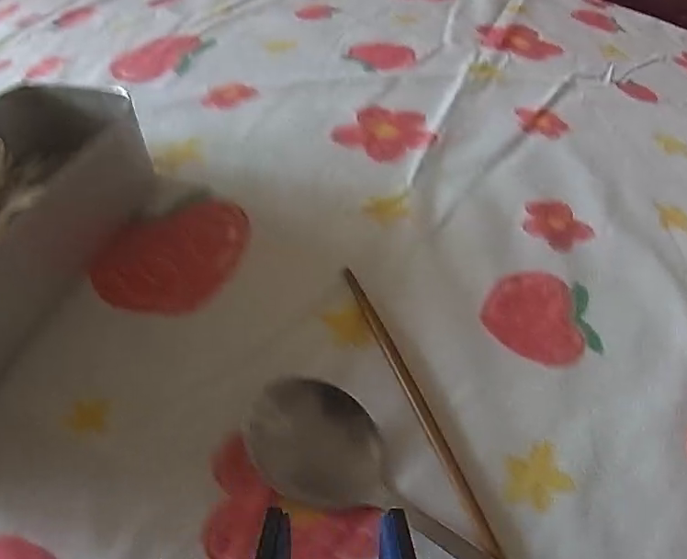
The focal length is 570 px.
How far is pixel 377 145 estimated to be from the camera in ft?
1.01

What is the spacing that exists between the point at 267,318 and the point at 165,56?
10.97 inches

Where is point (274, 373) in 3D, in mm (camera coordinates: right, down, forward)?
(-27, 36, 213)

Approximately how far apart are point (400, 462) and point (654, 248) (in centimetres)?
17.5

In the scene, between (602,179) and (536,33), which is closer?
(602,179)

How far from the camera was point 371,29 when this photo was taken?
414 millimetres

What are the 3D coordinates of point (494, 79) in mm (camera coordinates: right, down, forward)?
(101, -139, 361)

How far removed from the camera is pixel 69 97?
11.16 inches

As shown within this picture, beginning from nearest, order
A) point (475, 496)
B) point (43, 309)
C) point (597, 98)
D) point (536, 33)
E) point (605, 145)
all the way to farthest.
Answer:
1. point (475, 496)
2. point (43, 309)
3. point (605, 145)
4. point (597, 98)
5. point (536, 33)

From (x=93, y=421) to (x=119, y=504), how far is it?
0.04 meters

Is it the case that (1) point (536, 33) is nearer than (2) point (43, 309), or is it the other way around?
(2) point (43, 309)

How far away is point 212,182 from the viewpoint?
0.958ft

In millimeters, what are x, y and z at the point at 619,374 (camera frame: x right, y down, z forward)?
(113, 35, 209)

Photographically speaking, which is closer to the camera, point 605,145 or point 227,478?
point 227,478

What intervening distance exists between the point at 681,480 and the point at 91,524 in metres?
0.22

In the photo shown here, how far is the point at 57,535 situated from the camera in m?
0.17

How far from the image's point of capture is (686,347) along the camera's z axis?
21.8 cm

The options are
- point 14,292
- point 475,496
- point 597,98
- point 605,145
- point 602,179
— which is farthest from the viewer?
point 597,98

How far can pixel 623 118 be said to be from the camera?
33.8 cm

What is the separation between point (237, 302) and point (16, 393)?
0.346 ft

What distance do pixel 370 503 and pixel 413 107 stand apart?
0.24 metres

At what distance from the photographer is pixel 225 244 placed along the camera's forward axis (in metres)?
0.26

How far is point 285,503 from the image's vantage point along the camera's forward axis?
179mm
